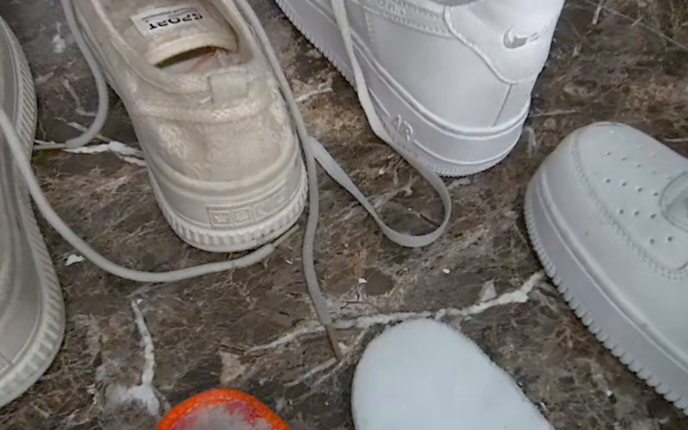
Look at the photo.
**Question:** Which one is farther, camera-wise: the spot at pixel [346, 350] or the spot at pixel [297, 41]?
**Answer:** the spot at pixel [297, 41]

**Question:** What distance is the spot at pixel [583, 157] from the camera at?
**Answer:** 260 millimetres

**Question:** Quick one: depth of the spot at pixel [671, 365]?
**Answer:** 216 millimetres

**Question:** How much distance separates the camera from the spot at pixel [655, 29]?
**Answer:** 398 millimetres

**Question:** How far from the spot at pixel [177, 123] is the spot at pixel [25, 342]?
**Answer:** 110 millimetres

